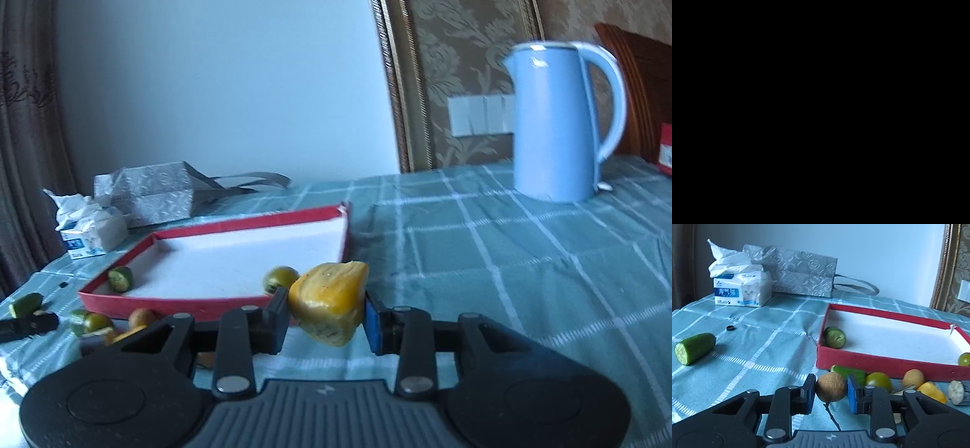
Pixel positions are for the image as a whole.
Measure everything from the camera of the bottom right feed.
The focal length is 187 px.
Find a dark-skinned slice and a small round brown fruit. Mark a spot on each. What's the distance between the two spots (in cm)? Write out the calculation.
Dark-skinned slice: pixel (962, 391), depth ≈ 18.7 cm
Small round brown fruit: pixel (831, 387), depth ≈ 12.8 cm
Gap in the image plane ≈ 17.2 cm
Depth gap = 18.7 - 12.8 = 5.9 cm
Total distance = sqrt(gap in the image plane^2 + depth gap^2) = sqrt(17.2^2 + 5.9^2) = 18.2 cm
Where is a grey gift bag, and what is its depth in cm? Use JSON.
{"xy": [798, 275], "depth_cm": 51.1}
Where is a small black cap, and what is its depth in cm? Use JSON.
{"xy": [730, 328], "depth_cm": 30.7}
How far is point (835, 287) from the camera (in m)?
0.641
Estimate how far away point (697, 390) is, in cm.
16.9
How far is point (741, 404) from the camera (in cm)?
8.3
